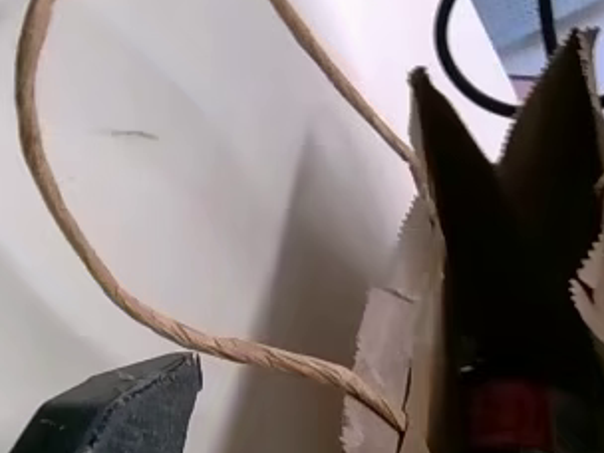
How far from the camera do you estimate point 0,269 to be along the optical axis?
0.425 ft

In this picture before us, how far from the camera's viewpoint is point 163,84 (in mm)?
195

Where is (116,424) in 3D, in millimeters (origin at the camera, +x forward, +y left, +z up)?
(77, 18, -19)

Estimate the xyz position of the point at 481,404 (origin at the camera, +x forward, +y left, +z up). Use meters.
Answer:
(0.194, -0.046, -0.045)

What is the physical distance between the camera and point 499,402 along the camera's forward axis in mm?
193

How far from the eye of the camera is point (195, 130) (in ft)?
0.656

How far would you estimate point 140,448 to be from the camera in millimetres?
82

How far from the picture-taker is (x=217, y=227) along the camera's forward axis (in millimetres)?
191

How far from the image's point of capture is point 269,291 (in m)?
0.202

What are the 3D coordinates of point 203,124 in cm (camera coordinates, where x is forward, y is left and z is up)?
(20.4, 2.4, 2.5)

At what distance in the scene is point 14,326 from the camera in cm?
12.7

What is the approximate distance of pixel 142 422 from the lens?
0.083 metres
